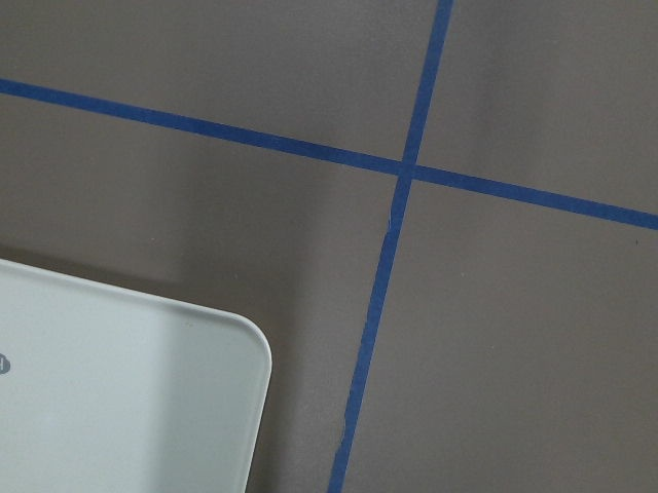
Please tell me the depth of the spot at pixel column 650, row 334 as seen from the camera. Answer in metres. 0.329 metres.
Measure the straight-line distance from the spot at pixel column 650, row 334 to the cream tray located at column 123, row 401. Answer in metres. 0.377 metres.
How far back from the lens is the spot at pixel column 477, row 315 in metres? 0.334 metres.
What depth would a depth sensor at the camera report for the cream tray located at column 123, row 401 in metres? 0.345 metres.
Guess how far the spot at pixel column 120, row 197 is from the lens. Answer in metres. 0.339 metres.
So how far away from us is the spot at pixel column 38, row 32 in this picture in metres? 0.335 metres.
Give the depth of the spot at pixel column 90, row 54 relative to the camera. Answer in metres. 0.334 metres.
